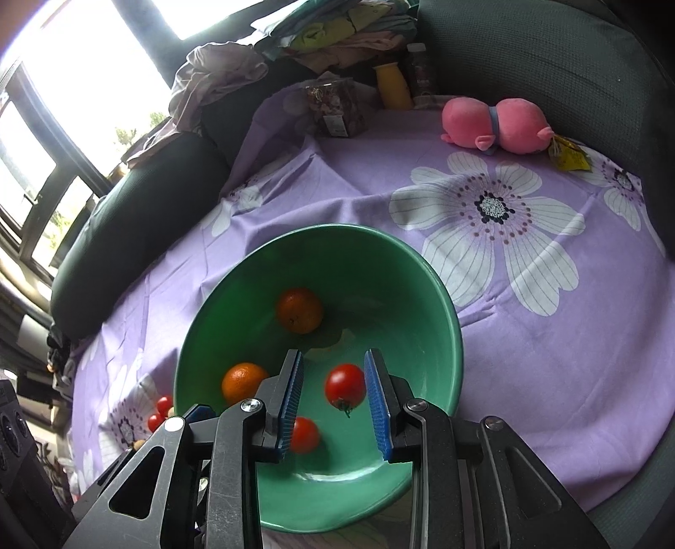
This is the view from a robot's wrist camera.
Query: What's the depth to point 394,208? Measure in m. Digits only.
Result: 0.268
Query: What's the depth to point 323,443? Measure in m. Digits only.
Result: 0.176
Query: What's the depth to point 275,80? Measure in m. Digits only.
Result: 0.418
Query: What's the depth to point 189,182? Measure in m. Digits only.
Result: 0.474
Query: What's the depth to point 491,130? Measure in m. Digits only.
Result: 0.269
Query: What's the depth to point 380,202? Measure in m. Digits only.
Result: 0.271
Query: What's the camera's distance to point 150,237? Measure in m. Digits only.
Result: 0.481
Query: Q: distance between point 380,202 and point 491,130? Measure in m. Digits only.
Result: 0.215
